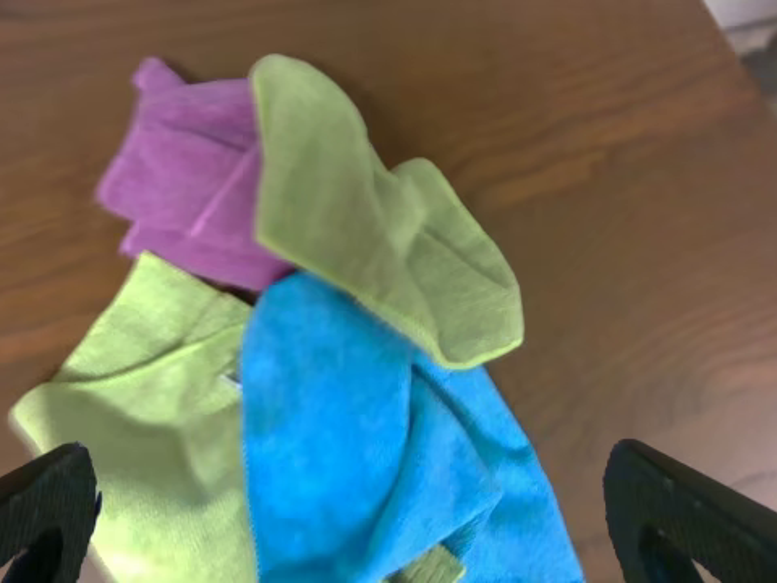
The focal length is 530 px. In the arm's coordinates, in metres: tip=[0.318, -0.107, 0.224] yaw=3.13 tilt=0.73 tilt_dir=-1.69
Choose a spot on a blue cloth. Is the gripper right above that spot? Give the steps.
Blue cloth: pixel (395, 468)
Where the gripper would land: (306, 461)
Gap right in the picture ≈ 0.045 m
Gap up in the picture ≈ -0.002 m
Picture right, in the arm's axes = (cos(yaw), sin(yaw)) = (cos(3.13), sin(3.13)) = (-1.000, 0.012)
Picture up, in the arm's axes = (-sin(yaw), cos(yaw)) = (-0.012, -1.000)
Move = gap right * picture right + gap up * picture up = 0.045 * (-1.000, 0.012) + (-0.002) * (-0.012, -1.000) = (-0.045, 0.003) m
Goal = tip + move = (0.318, -0.107) + (-0.045, 0.003) = (0.273, -0.104) m
Length of the move = sqrt((-0.045)^2 + 0.003^2) = 0.045 m
Lined up (within 0.02 m)? 0.045 >= 0.02, so no
